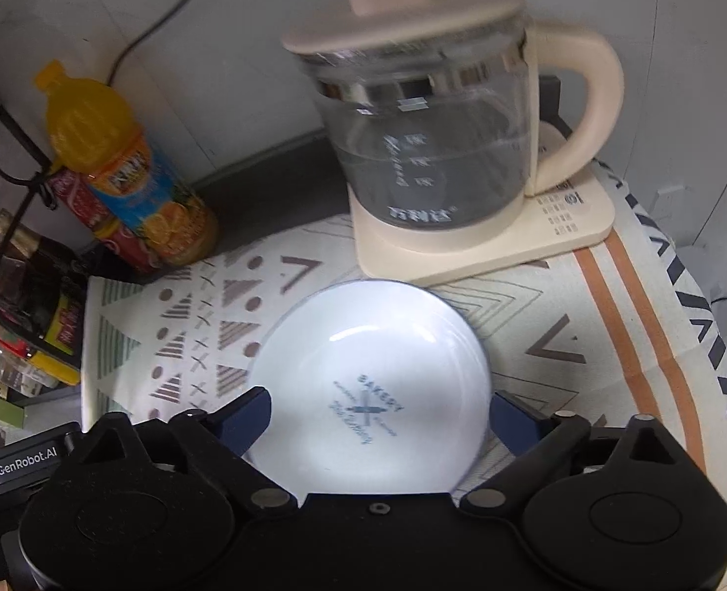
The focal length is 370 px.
* **camera distance difference the point at column 217, row 244 vs the orange juice bottle @ column 137, row 186:** 0.097 m
* **the point at column 217, row 134 depth (from camera):** 0.348 m
* **the point at column 451, row 68 depth (from camera):** 0.150 m
* **deeper of the point at column 157, row 104 and the point at column 378, row 118:** The point at column 157, row 104
* **distance from camera to the point at column 412, row 57:** 0.144 m
